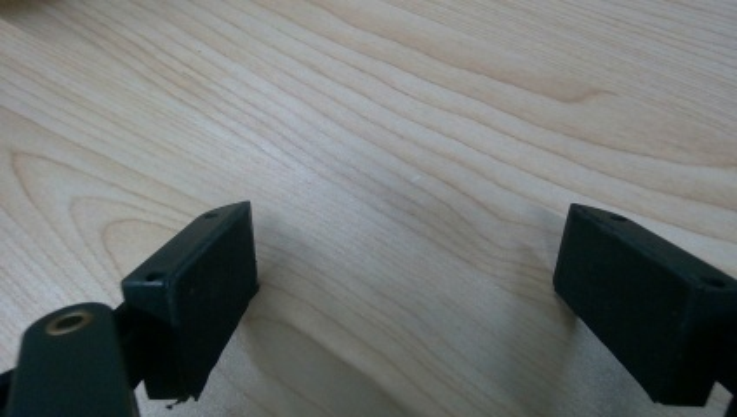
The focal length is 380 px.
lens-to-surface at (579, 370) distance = 89 mm
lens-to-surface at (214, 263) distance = 68 mm
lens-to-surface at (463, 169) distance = 116 mm
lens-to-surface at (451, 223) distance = 107 mm
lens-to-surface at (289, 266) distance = 101 mm
